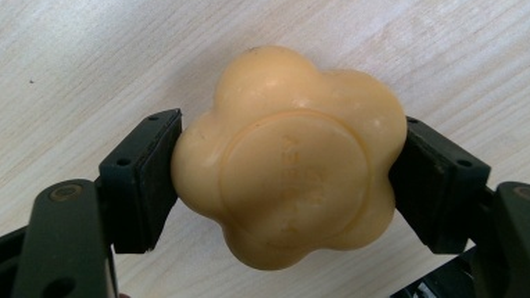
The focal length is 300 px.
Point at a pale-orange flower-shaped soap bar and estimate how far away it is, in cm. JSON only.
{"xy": [283, 157], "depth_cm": 7.3}
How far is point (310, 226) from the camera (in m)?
0.078
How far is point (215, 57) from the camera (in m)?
0.110
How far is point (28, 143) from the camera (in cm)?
11.7
